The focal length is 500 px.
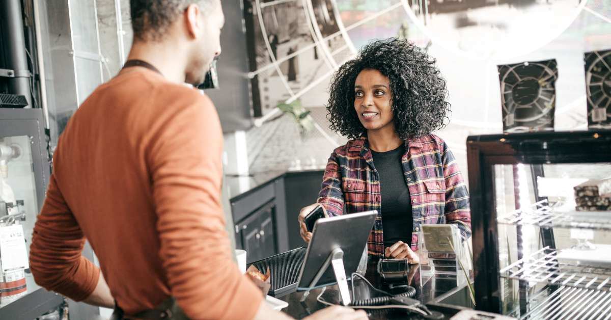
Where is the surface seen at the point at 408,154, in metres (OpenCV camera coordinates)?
(0.44, -0.02, 2.15)

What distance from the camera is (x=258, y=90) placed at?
457 centimetres

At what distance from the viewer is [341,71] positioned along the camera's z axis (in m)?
2.50

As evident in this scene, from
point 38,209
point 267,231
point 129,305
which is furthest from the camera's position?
point 267,231

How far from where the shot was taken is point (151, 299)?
2.88 feet

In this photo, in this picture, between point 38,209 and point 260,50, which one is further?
point 260,50

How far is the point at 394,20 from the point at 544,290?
10.4ft

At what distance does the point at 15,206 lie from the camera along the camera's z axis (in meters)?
2.10

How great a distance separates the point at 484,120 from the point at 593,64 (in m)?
3.00

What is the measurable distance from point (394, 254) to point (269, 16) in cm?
322

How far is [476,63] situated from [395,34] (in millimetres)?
706

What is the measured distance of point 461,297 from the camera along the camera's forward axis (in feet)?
4.47

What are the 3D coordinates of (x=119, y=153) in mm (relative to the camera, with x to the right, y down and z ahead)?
(-310, -11, 827)

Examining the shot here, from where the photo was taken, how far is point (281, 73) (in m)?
4.51

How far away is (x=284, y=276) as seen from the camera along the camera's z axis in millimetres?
1577

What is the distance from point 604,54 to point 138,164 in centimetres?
98

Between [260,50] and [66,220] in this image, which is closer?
[66,220]

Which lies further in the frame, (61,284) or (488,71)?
(488,71)

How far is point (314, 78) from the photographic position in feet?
14.5

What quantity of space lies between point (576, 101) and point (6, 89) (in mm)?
3631

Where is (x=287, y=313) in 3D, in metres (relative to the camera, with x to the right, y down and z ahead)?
(-0.05, 0.41, 1.32)

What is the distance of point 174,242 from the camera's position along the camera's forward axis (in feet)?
2.46

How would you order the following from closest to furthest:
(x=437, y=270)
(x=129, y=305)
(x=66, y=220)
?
1. (x=129, y=305)
2. (x=66, y=220)
3. (x=437, y=270)
